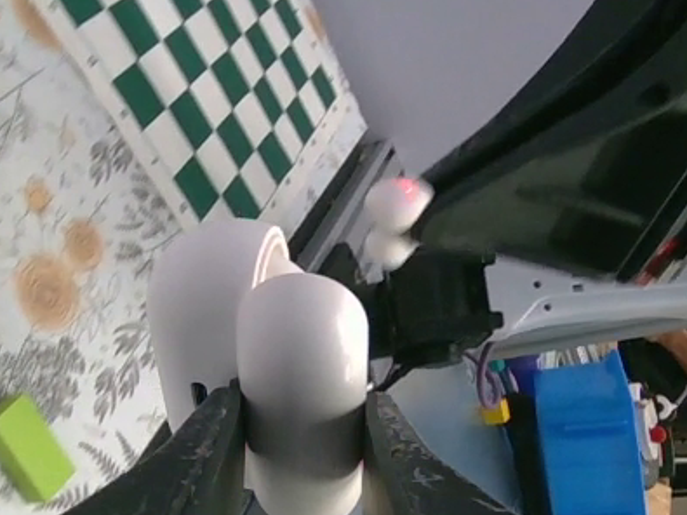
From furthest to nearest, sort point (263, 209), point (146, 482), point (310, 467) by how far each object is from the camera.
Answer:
1. point (263, 209)
2. point (310, 467)
3. point (146, 482)

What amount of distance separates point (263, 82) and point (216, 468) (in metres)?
0.586

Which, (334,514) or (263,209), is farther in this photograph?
(263,209)

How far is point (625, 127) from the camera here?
22.7 centimetres

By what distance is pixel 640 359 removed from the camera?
1494 mm

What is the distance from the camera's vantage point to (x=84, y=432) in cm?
39.5

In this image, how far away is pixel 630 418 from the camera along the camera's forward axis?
2.952 feet

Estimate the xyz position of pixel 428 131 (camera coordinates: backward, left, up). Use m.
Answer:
(-0.863, -0.095, 0.141)

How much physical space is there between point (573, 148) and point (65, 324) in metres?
0.288

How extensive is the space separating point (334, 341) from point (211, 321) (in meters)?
0.029

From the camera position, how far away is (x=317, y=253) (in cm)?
67.2

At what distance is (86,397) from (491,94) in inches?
22.47

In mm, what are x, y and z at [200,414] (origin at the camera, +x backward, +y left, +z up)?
(-122, 24, -26)

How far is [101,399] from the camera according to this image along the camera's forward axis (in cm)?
41.2

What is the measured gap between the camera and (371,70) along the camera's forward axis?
2.755 ft

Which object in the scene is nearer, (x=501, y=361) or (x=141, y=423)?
(x=141, y=423)

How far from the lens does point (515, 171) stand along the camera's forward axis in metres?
0.229

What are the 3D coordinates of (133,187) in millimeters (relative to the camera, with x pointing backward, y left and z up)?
(-478, 135, 45)

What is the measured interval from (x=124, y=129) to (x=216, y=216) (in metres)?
0.097

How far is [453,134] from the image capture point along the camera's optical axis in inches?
33.72

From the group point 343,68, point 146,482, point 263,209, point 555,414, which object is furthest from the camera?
point 555,414

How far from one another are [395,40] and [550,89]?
0.602 m

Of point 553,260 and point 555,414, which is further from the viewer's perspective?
point 555,414
